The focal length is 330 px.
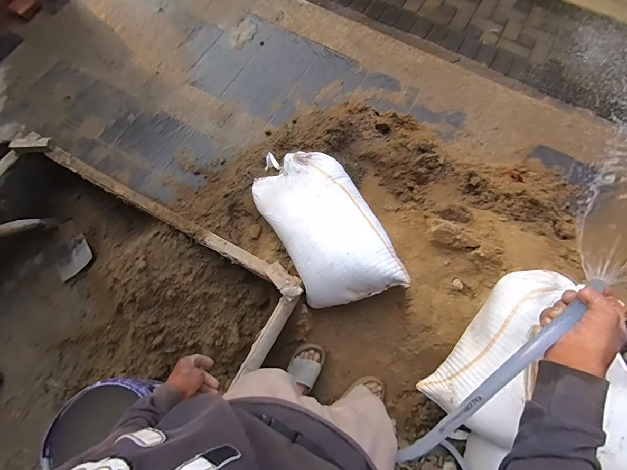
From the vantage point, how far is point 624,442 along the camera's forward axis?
88.9cm

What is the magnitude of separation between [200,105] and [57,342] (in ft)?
4.04

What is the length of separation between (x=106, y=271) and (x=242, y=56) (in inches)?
50.09

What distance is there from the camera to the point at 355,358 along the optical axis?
3.953 ft

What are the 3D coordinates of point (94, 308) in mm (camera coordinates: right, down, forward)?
(-896, 299, 1397)

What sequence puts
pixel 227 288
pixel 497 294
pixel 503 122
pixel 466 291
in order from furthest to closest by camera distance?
pixel 503 122 > pixel 227 288 > pixel 466 291 > pixel 497 294

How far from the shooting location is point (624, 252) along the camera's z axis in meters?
0.45

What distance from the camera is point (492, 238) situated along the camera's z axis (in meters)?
1.09

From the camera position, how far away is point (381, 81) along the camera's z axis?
176.2 cm

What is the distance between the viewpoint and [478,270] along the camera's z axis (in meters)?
1.08

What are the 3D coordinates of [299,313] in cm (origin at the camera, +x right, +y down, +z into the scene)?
(-4.7, 27.1, 115.5)

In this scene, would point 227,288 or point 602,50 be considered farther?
point 602,50

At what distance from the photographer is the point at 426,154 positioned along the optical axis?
1278mm

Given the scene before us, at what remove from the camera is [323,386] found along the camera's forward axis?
1238 millimetres

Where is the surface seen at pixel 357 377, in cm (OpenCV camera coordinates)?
(16.0, 51.6, 120.6)

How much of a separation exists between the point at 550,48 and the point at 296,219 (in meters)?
1.89

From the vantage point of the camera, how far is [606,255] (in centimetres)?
46.6

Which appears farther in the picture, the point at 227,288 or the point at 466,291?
the point at 227,288

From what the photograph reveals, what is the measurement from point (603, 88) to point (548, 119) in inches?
14.84

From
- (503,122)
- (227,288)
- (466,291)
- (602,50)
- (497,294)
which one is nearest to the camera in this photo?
(497,294)

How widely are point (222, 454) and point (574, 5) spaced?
9.582 feet

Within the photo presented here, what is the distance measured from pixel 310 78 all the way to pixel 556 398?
172.8 centimetres

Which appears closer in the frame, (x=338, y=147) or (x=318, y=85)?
(x=338, y=147)
